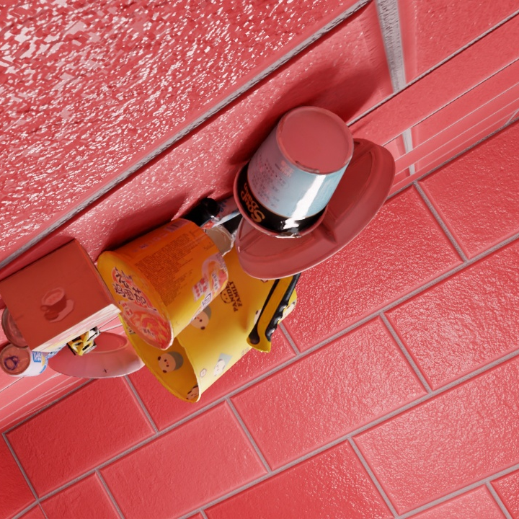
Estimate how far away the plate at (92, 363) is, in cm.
127.0
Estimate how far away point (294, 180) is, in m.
0.635
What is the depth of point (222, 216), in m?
0.876
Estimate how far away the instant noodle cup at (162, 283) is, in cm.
80.5
